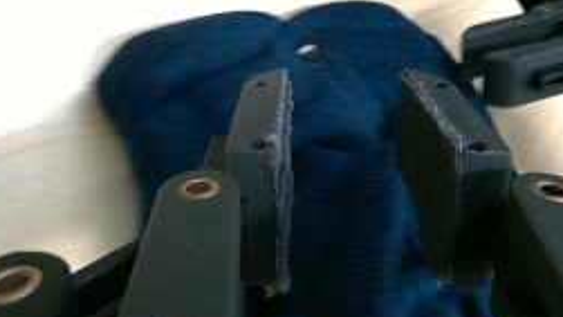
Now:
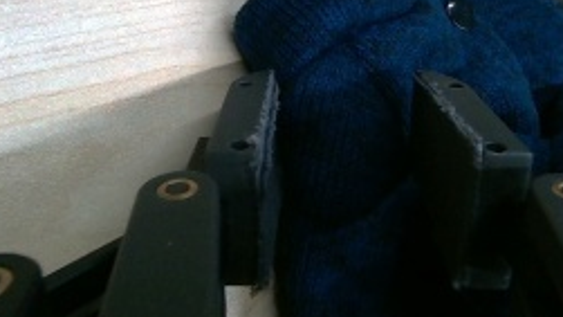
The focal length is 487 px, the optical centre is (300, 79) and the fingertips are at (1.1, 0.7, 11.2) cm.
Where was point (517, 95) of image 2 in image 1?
[353, 119]
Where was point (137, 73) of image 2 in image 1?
[5, 134]
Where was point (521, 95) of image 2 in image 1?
[359, 119]
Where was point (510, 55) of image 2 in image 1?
[360, 83]
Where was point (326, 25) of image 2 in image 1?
[159, 82]
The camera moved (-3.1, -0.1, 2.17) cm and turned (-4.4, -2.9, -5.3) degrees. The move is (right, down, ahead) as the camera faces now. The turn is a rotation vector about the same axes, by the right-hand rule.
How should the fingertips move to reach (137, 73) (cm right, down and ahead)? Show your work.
Match in image 1: (5, 134)
Lens distortion: small
With the camera's turn undone = (5, 134) rotated by (4.4, 2.9, 5.3) degrees = (37, 70)
Shift in x = 37 - 137 = -100 px
Pixels from centre = 37 - 300 = -263 px
Depth = (focal length * move right - pixels from centre * move ahead) / shift = (487 * (-3.1) - (-263) * 2.17) / (-100) = (-1509.7 - (-570.71)) / (-100) = -938.99 / (-100) = 9.4 cm
Right of the camera = (x - centre x) * depth / focal length = (137 - 300) * 9.4 / 487 = -3.1 cm
Down from the camera = (y - centre y) * depth / focal length = (73 - 79) * 9.4 / 487 = -0.1 cm
Offset = (right, down, depth) - fingertips = (-3.1, -0.1, 9.4) - (1.1, 0.7, 11.2) = (-4.2, -0.8, -1.8) cm
Between the fingers? maybe
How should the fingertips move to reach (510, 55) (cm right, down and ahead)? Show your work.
Match in image 1: (360, 83)
Lens distortion: small
With the camera's turn undone = (360, 83) rotated by (4.4, 2.9, 5.3) degrees = (386, 52)
Shift in x = 386 - 510 = -124 px
Pixels from centre = 386 - 300 = 86 px
Depth = (focal length * move right - pixels from centre * move ahead) / shift = (487 * (-3.1) - 86 * 2.17) / (-124) = (-1509.7 - 186.62) / (-124) = -1696.32 / (-124) = 13.7 cm
Right of the camera = (x - centre x) * depth / focal length = (510 - 300) * 13.7 / 487 = 5.9 cm
Down from the camera = (y - centre y) * depth / focal length = (55 - 79) * 13.7 / 487 = -0.7 cm
Offset = (right, down, depth) - fingertips = (5.9, -0.7, 13.7) - (1.1, 0.7, 11.2) = (4.8, -1.4, 2.5) cm
Between the fingers? no
